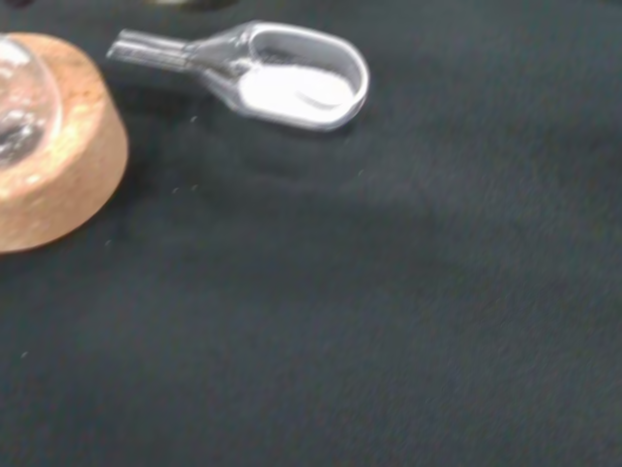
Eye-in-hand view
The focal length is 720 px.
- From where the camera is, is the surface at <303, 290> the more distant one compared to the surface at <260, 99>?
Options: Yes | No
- No
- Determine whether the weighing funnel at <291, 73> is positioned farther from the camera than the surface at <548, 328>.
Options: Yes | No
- Yes
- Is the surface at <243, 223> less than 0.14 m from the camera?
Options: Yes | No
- No
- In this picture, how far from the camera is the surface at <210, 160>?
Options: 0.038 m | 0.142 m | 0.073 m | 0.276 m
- 0.276 m
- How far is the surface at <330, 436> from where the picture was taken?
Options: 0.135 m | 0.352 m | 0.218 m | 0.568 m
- 0.218 m
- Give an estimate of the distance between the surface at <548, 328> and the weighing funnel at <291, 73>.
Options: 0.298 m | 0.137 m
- 0.137 m
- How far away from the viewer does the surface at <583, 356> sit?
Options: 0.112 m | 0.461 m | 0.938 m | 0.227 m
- 0.227 m
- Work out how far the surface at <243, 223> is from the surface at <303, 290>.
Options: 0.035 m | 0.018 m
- 0.035 m
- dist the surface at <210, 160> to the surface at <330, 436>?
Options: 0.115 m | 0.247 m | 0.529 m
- 0.115 m
